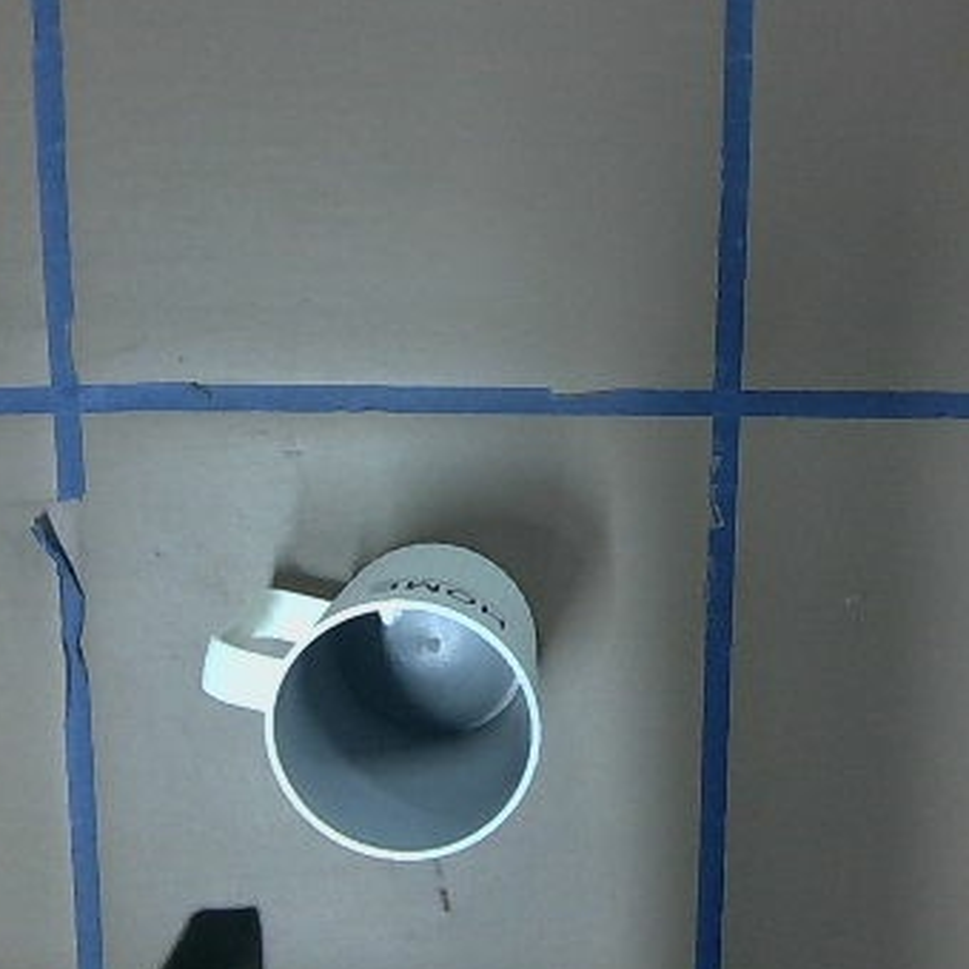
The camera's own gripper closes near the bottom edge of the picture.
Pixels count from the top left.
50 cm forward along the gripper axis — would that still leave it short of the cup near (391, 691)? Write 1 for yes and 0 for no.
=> 0
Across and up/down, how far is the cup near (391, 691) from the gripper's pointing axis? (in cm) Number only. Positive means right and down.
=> -7.5, 6.3
